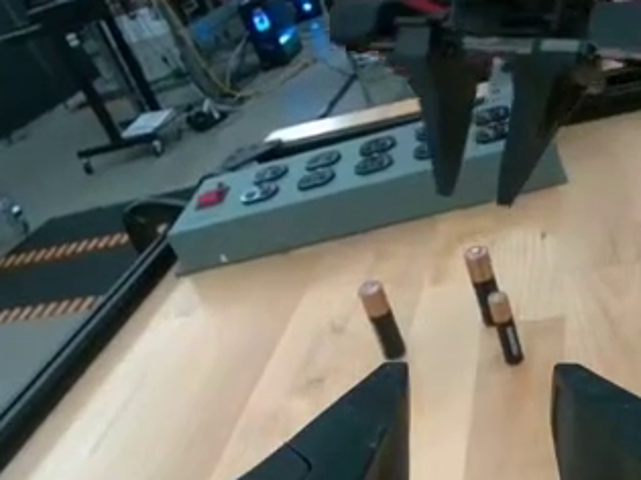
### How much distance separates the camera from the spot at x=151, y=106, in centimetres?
530.3

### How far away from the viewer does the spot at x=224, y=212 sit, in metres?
0.596

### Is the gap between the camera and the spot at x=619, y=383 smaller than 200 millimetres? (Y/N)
N

